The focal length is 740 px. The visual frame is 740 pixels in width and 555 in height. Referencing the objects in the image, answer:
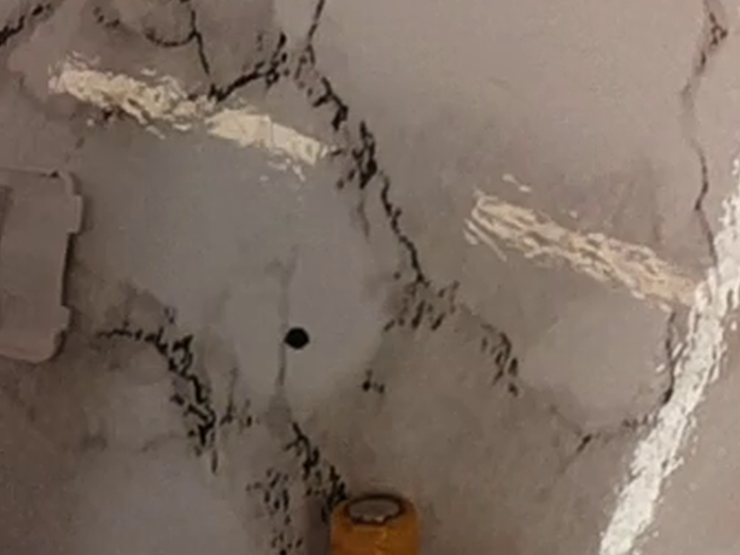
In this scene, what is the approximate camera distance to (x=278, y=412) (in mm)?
87

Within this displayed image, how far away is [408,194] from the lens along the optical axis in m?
0.084

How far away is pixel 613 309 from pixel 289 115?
0.044 m

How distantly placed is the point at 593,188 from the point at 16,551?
89 mm

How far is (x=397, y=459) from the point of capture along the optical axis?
0.087 m

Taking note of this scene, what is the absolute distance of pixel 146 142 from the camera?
0.279ft

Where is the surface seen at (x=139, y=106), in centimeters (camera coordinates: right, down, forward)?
(-2.7, -2.1, 8.5)

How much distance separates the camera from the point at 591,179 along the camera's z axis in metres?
0.083

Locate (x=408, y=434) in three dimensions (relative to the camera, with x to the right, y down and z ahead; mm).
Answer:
(5, 19, 86)

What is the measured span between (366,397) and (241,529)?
0.077 feet

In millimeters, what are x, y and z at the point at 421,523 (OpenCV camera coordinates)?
(6, 30, 87)

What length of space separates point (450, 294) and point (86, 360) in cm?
4.5

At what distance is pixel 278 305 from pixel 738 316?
0.056m

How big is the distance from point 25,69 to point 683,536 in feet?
0.338

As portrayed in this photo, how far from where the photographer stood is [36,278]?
86mm

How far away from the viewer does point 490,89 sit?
0.272 feet

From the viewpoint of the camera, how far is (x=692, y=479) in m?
0.086

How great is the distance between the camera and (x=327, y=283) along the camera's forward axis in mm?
85
